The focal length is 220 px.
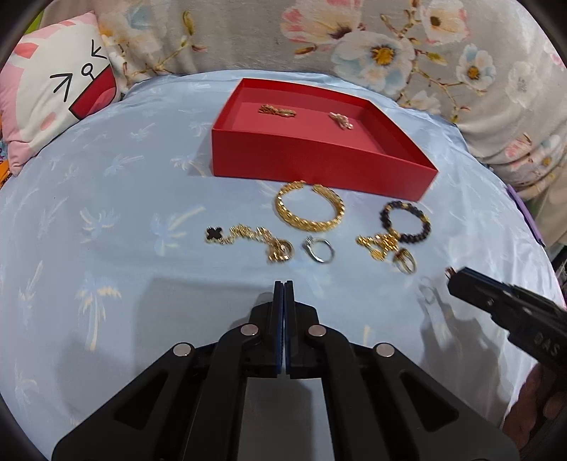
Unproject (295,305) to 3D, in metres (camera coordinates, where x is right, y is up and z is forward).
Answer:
(0.005, -0.035, 0.098)

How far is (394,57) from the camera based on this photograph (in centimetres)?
37.3

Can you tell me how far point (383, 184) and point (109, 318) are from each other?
0.866 ft

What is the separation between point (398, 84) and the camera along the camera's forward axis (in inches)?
17.51

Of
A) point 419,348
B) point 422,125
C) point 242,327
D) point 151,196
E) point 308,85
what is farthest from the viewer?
point 422,125

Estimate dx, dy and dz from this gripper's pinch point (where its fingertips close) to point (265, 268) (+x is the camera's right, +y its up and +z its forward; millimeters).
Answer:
(-12, 9, 12)

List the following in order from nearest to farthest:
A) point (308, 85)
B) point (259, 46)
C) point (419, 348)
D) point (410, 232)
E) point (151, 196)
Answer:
1. point (419, 348)
2. point (151, 196)
3. point (410, 232)
4. point (308, 85)
5. point (259, 46)

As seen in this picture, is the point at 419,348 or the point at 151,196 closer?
the point at 419,348

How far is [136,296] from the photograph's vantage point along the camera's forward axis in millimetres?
110

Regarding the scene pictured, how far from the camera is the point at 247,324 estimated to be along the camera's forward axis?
3.15 inches

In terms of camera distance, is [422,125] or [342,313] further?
[422,125]

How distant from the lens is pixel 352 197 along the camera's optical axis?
0.210 meters

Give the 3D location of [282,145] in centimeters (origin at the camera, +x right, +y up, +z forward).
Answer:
(-0.1, 7.1, 17.4)

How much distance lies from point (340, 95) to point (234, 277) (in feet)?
1.221

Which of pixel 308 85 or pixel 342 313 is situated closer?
pixel 342 313

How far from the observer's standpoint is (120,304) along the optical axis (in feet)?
0.340

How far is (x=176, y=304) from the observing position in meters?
0.114

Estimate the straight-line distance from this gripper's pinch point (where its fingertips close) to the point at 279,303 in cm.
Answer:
3.3

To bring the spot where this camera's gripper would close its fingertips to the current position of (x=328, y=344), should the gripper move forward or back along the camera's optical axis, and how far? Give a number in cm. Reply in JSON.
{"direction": "back", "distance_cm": 6.2}

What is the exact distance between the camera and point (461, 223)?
22.8 centimetres

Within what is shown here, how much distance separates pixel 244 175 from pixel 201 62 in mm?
444

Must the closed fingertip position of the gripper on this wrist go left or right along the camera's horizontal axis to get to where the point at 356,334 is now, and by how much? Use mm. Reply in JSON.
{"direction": "right", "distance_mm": 47}

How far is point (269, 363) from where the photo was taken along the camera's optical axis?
65 mm

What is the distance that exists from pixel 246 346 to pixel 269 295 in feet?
0.197

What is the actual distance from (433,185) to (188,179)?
13.18 inches

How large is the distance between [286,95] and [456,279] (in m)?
0.374

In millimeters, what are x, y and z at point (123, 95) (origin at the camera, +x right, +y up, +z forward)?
(-448, 376, 393)
